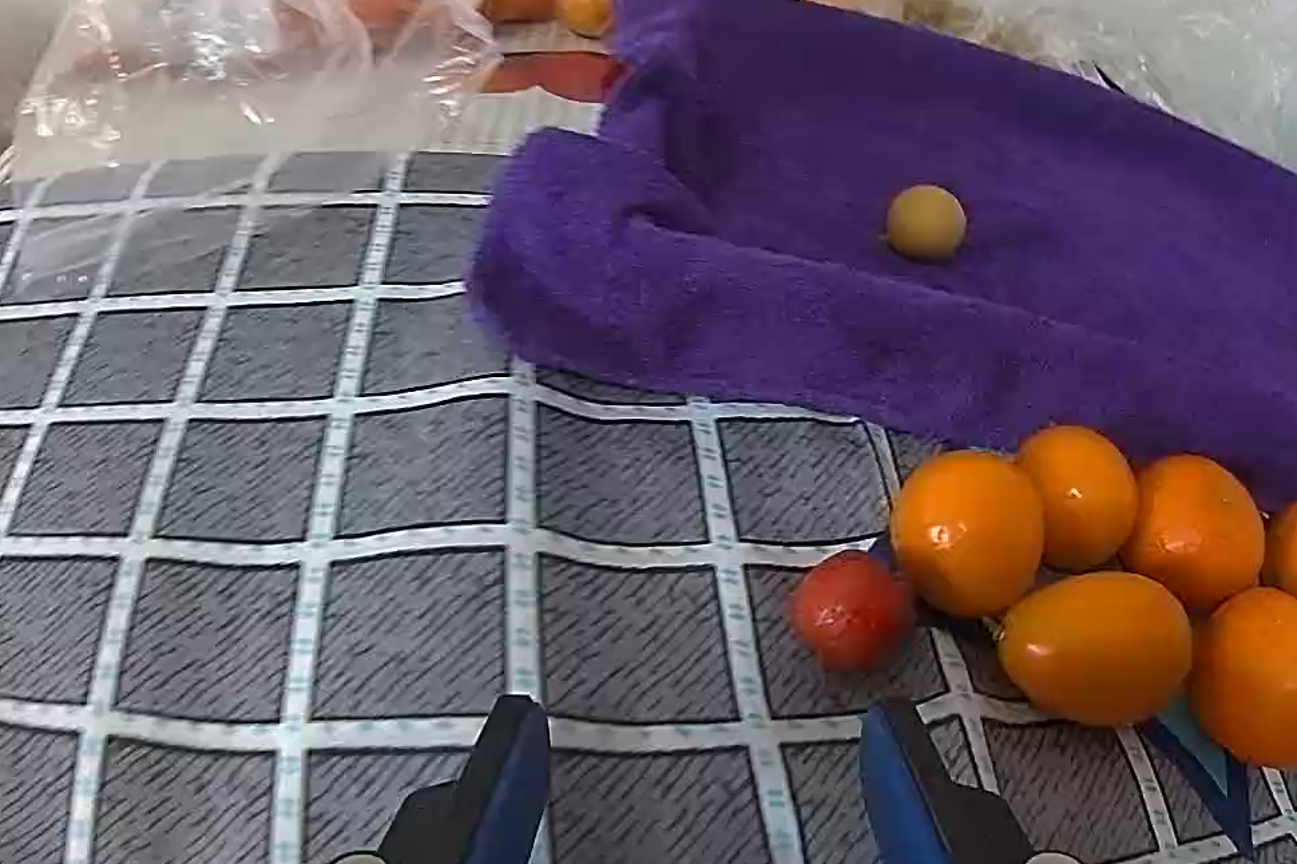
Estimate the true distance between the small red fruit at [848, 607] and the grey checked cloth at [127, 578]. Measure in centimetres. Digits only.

14.2

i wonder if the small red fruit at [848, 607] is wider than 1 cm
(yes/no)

yes

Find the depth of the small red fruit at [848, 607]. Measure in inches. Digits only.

5.7

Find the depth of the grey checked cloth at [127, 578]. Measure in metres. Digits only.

0.137

